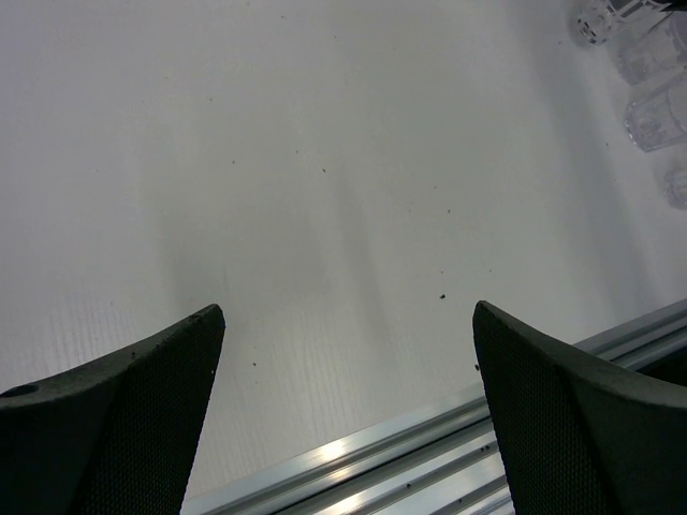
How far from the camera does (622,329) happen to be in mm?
446

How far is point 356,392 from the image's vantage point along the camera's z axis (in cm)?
32.5

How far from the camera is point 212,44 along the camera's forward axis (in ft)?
1.078

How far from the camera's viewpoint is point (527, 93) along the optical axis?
450 millimetres

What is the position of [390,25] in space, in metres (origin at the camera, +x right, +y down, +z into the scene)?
(0.039, -0.223, 0.397)

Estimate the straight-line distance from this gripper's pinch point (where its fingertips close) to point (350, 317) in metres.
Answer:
0.186

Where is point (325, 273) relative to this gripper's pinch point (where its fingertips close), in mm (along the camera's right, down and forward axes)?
(-17, -8, 183)

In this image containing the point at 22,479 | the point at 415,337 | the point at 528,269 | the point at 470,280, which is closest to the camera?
the point at 22,479

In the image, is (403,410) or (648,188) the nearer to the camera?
(403,410)

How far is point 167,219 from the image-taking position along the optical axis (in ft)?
0.969

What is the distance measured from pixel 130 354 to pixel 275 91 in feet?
0.956

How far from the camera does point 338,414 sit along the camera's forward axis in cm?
31.7

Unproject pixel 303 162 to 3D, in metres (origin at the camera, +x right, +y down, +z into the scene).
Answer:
(-0.037, -0.078, 0.341)

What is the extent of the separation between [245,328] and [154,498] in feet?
0.682

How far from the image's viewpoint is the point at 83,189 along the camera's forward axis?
279 mm

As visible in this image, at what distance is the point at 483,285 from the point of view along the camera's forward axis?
0.386m

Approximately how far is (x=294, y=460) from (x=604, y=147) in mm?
471

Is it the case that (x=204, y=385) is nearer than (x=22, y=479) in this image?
No

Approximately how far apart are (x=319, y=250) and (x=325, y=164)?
0.239 feet

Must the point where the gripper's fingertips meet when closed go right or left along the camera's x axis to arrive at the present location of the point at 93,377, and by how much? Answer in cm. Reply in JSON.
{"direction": "left", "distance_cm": 5.0}

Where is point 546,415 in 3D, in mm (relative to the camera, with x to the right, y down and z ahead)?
(44, 35, 93)

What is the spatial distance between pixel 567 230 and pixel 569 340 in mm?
114

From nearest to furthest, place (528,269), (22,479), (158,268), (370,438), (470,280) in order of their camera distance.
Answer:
(22,479) → (158,268) → (370,438) → (470,280) → (528,269)

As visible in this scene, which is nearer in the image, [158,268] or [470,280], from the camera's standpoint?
[158,268]

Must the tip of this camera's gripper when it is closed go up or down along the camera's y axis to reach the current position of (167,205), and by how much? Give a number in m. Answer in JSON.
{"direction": "up", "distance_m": 0.057}

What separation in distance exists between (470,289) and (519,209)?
10.3 centimetres

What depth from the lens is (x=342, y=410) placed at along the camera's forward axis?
1.047 feet
